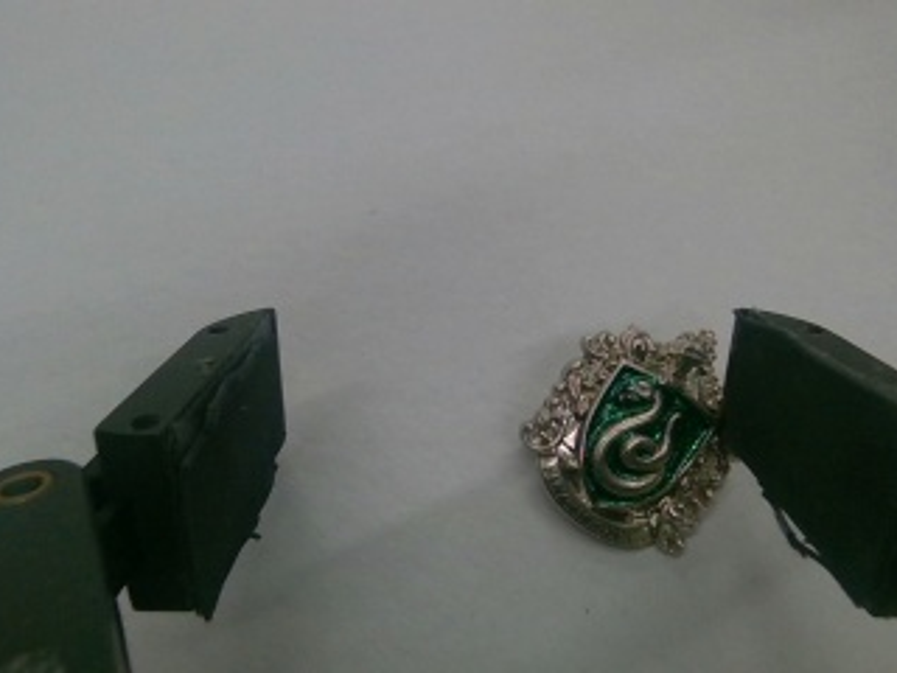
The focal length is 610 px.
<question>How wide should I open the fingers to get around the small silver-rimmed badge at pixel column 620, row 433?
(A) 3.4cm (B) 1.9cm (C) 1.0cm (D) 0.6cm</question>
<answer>A</answer>
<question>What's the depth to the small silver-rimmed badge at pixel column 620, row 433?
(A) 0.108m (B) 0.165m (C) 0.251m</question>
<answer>A</answer>
